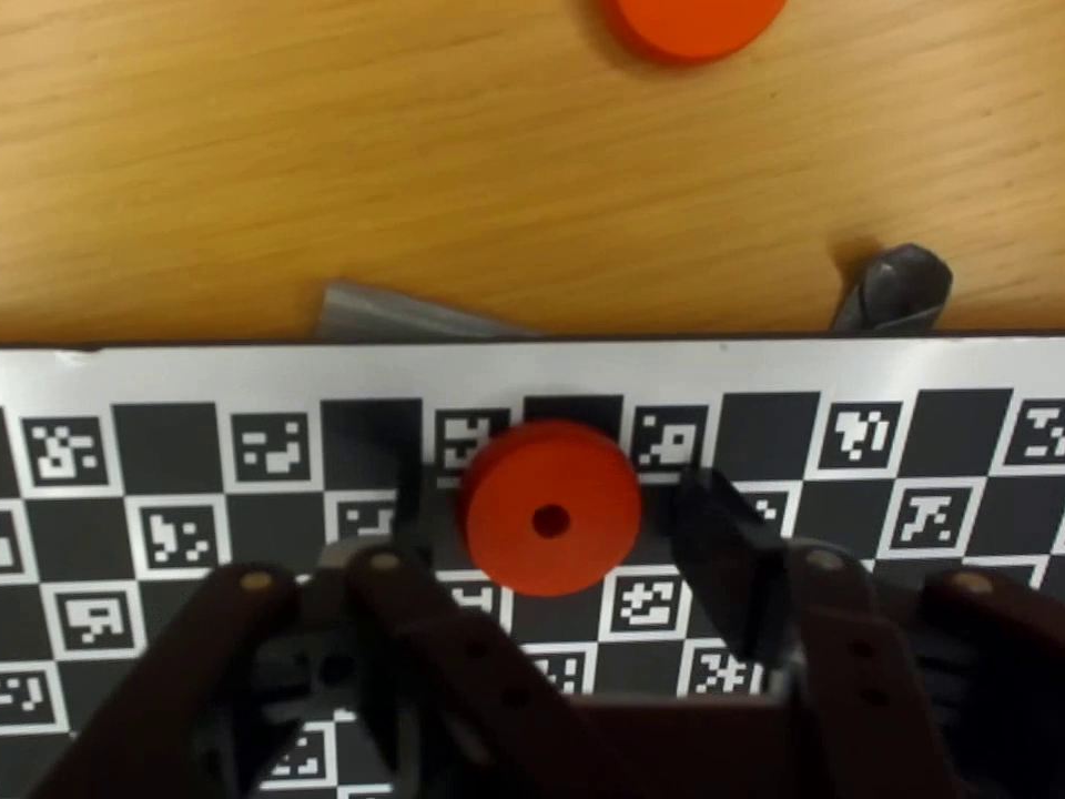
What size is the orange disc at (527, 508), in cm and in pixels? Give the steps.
Physical span ≈ 3.5 cm
Endpoints: (459, 508), (640, 508)
Span in pixels = 640 - 459 = 181 px
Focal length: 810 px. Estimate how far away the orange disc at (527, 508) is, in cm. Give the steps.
Depth = focal length × physical span / span in pixels = 810 × 3.5 / 181 = 15.7 cm
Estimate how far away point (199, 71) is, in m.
0.16
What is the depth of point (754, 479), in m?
0.17
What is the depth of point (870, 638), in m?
0.10
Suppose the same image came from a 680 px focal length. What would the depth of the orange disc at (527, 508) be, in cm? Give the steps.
Depth = focal length × physical span / span in pixels = 680 × 3.5 / 181 = 13.1 cm
